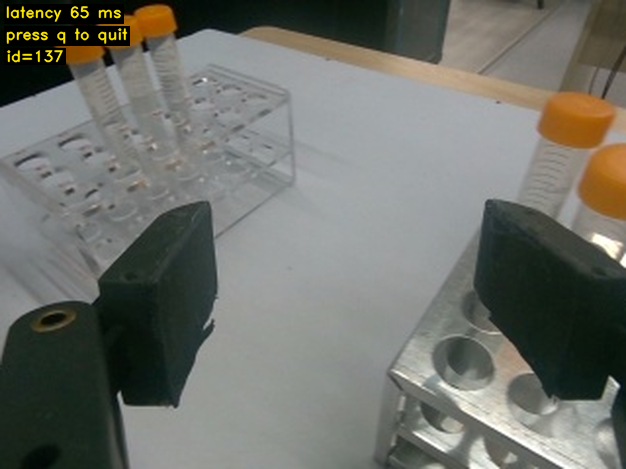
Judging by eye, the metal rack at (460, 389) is 0.124 m from the camera.
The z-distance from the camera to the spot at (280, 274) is 0.255 m.
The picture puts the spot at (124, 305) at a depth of 0.070 m.
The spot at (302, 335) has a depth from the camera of 0.225 m.
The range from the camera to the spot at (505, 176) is 0.321 m.
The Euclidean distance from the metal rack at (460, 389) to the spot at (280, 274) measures 0.147 m.
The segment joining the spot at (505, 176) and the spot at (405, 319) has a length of 0.160 m.
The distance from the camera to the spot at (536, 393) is 0.123 m.
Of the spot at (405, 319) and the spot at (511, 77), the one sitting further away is the spot at (511, 77).
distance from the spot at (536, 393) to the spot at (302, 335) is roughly 0.124 m
